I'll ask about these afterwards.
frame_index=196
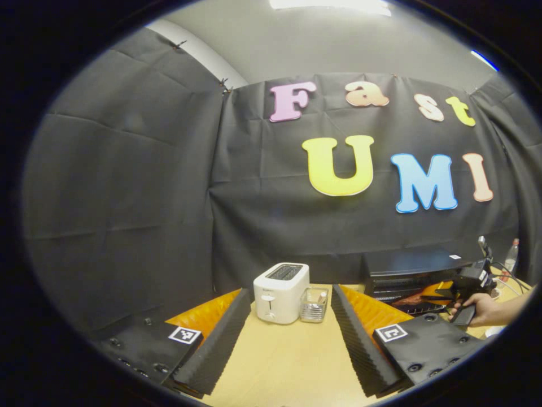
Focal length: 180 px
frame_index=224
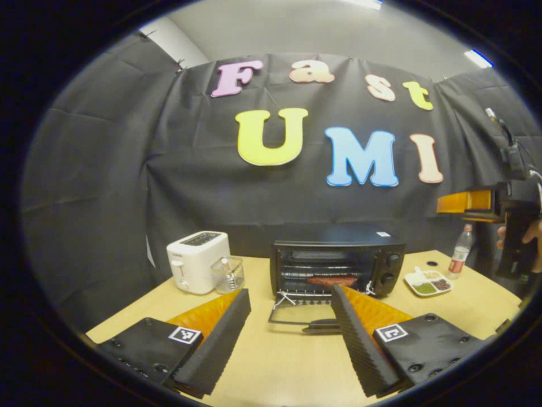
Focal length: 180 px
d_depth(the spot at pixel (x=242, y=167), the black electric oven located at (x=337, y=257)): 178 millimeters
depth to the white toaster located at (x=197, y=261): 461 millimeters
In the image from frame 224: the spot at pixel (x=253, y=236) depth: 818 millimeters
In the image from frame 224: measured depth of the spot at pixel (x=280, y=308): 421 millimeters
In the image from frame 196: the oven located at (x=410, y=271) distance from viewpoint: 348 millimeters
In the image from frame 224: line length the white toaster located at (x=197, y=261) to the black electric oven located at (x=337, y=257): 488 millimeters
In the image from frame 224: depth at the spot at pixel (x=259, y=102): 779 millimeters
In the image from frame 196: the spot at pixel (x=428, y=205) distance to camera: 605 millimeters
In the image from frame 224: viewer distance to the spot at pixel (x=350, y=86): 718 millimeters
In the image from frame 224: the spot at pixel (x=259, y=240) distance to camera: 815 millimeters
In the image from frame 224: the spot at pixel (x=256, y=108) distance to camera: 782 millimeters
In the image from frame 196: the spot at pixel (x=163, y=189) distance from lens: 655 millimeters
